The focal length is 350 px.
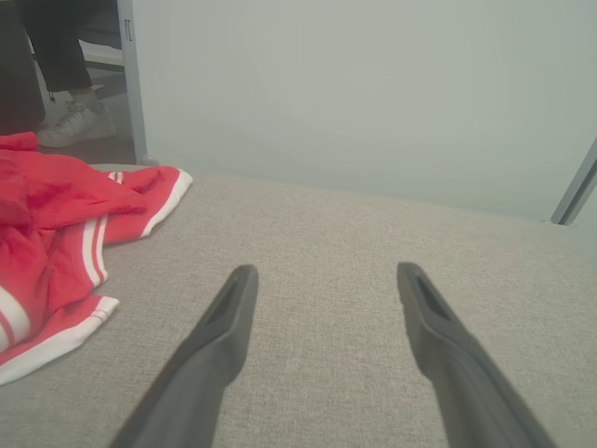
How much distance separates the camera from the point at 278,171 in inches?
32.29

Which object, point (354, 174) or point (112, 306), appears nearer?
point (112, 306)

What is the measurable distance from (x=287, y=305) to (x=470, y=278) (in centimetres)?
18.2

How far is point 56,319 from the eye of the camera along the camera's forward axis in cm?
23.2

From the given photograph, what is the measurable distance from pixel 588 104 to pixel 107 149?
1.585 meters

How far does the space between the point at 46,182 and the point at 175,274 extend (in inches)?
5.08

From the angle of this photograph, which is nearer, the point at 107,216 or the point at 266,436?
the point at 266,436

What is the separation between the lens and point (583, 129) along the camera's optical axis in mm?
696

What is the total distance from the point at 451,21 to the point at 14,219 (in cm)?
70.7

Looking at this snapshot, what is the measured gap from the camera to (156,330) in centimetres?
24.6

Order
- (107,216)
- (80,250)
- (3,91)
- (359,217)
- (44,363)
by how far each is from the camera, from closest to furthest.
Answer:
1. (44,363)
2. (80,250)
3. (107,216)
4. (359,217)
5. (3,91)

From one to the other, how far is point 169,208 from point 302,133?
456mm

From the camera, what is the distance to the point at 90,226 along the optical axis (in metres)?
0.317

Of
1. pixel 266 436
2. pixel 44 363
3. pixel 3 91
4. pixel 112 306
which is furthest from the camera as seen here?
pixel 3 91

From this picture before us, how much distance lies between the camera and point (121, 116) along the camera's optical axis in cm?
167.0

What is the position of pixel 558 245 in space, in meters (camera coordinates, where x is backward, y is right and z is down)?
(-0.417, 0.332, 0.026)

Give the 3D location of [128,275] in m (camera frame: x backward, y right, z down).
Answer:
(-0.290, -0.134, 0.041)

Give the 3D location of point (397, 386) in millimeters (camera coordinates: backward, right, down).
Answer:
(-221, 65, 108)

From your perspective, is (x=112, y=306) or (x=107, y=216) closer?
(x=112, y=306)

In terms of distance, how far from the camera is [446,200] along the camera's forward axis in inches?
31.81

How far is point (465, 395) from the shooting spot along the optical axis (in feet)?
0.196

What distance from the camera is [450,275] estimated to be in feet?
1.069

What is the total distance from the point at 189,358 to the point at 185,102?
77.6 centimetres
